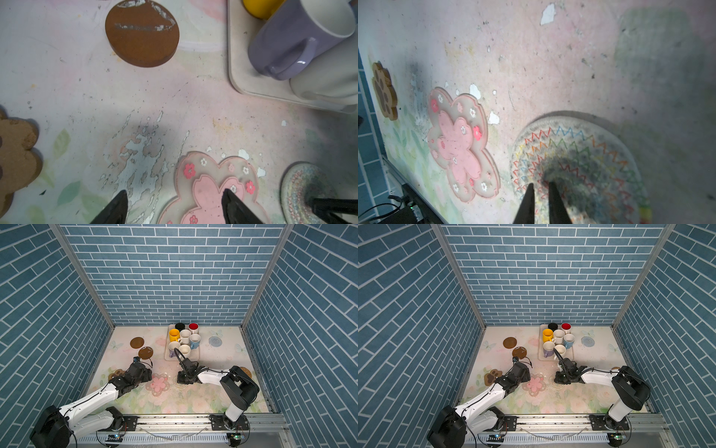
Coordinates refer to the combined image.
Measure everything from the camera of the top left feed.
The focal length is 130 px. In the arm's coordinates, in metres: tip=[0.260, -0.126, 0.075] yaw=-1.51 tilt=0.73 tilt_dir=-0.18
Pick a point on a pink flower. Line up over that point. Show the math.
Pink flower: pixel (209, 186)
Where the gripper would land: (161, 178)
Error right in the picture ≈ 0.062 m
Error up in the picture ≈ -0.011 m
Picture right, in the arm's axes = (cos(yaw), sin(yaw)) = (cos(-1.51), sin(-1.51)) = (0.061, -0.998)
Picture up, in the arm's axes = (-sin(yaw), cos(yaw)) = (0.998, 0.061)
Move = error right × picture right + error up × picture up = 0.062 × (0.061, -0.998) + (-0.011) × (0.998, 0.061) = (-0.007, -0.063) m
New position = tip + move = (0.260, -0.126) + (-0.007, -0.063) = (0.253, -0.189) m
Length of the move = √((-0.007)² + (-0.063)²) = 0.063 m
Lined up before moving (within 0.02 m)? 0.063 ≥ 0.02, so no
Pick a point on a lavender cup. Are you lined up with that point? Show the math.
Lavender cup: pixel (290, 42)
Where the gripper would land: (161, 178)
Error right in the picture ≈ 0.156 m
Error up in the picture ≈ 0.160 m
Picture right, in the arm's axes = (cos(yaw), sin(yaw)) = (cos(-1.51), sin(-1.51)) = (0.061, -0.998)
Picture up, in the arm's axes = (-sin(yaw), cos(yaw)) = (0.998, 0.061)
Move = error right × picture right + error up × picture up = 0.156 × (0.061, -0.998) + 0.160 × (0.998, 0.061) = (0.169, -0.146) m
New position = tip + move = (0.260, -0.126) + (0.169, -0.146) = (0.429, -0.272) m
Length of the move = √(0.169² + (-0.146)²) = 0.223 m
Lined up (within 0.02 m)? 0.223 ≥ 0.02, so no
